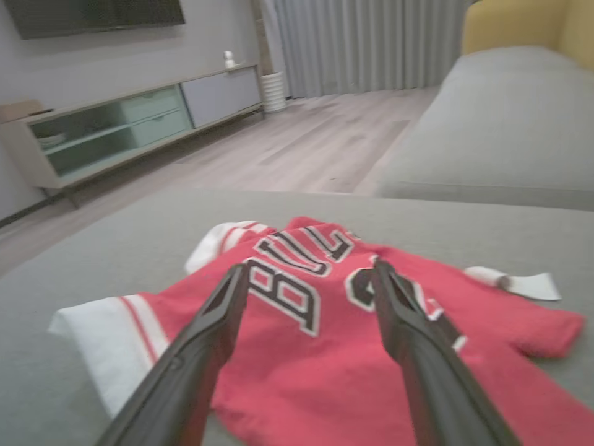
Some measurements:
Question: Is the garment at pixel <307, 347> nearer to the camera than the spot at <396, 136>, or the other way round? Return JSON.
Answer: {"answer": "garment at pixel <307, 347>"}

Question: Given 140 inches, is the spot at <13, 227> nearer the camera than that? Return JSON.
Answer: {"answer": true}

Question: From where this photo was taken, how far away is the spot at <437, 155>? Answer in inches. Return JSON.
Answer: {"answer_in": 22.2}

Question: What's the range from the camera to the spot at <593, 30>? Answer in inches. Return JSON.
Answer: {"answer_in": 49.8}

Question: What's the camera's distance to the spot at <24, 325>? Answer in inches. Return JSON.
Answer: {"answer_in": 12.1}

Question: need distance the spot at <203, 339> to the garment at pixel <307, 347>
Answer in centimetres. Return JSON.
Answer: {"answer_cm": 12.8}

